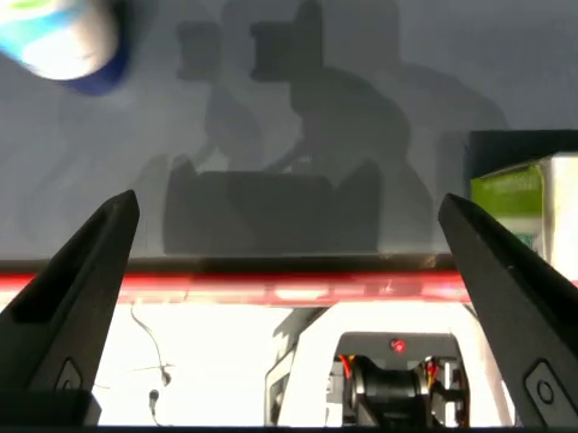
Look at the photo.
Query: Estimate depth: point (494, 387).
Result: The camera is 86.5 cm from point (494, 387).
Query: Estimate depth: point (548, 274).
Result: The camera is 9.6 cm from point (548, 274).
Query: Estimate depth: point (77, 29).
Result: The camera is 13.2 cm from point (77, 29).
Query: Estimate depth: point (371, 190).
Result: The camera is 17.8 cm from point (371, 190).
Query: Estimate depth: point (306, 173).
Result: The camera is 17.8 cm from point (306, 173).
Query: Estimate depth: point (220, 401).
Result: The camera is 111.0 cm from point (220, 401).
